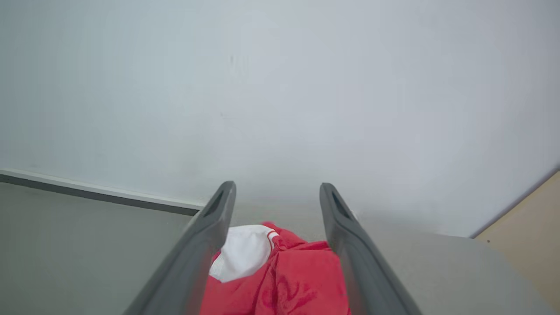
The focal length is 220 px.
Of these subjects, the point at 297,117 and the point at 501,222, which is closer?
the point at 297,117

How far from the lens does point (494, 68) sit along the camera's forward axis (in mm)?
522

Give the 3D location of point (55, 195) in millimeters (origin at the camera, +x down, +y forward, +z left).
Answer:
(72, 700, 774)

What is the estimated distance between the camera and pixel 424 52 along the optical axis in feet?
1.66

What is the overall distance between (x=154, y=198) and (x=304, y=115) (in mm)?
591

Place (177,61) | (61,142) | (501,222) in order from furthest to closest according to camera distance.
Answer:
(501,222) > (61,142) > (177,61)

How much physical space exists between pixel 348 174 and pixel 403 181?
0.20m

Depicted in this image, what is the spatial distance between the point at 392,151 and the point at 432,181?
0.22 m

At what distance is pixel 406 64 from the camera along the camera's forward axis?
52.0 cm

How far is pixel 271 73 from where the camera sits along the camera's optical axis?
1.738 feet

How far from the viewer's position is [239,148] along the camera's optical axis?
0.65 meters

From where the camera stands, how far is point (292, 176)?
0.71 m

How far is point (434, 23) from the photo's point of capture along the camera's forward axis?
46.9 centimetres

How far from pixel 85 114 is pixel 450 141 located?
106.8 centimetres

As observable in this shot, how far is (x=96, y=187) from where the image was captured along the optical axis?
0.71m

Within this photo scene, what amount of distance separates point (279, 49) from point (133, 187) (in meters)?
0.64

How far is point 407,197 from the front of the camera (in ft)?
2.53

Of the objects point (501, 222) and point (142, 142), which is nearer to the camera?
point (142, 142)

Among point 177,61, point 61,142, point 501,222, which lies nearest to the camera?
point 177,61

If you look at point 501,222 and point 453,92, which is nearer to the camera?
point 453,92

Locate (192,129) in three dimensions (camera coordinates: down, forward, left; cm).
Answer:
(-12.9, 60.9, 25.0)

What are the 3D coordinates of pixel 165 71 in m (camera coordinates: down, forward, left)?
(-0.255, 0.519, 0.282)

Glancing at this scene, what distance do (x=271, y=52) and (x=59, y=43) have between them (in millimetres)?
502
